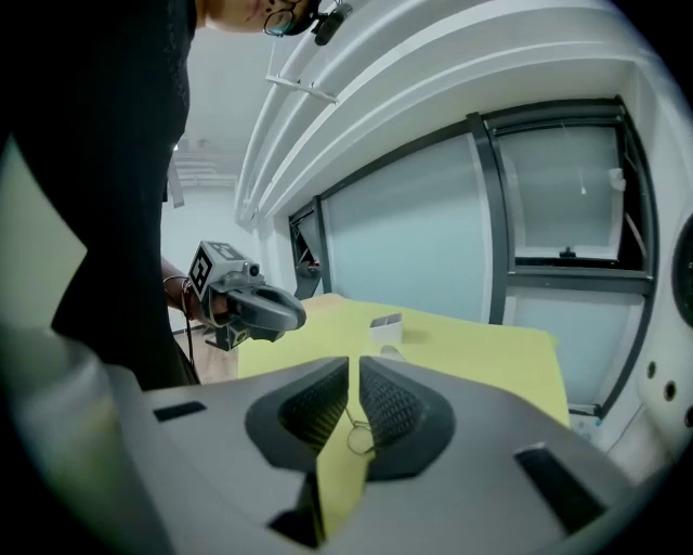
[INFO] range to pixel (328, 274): 191cm.
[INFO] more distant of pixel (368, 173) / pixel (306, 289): Pixel (306, 289).
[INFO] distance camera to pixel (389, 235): 123cm.
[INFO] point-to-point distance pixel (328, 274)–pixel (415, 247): 111cm.
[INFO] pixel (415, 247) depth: 108cm.
